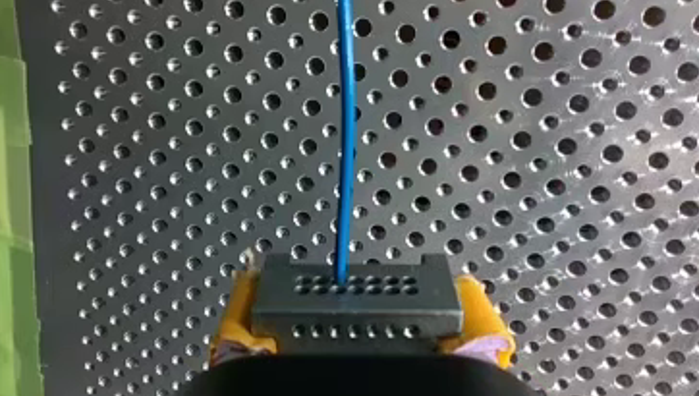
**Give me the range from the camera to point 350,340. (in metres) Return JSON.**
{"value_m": 0.116}

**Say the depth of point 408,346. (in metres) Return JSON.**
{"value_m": 0.116}

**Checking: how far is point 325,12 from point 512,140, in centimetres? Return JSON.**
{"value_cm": 10.4}

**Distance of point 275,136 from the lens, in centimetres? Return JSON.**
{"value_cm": 29.5}

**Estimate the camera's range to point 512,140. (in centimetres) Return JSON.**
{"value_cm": 27.2}

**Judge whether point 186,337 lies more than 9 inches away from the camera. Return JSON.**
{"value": true}

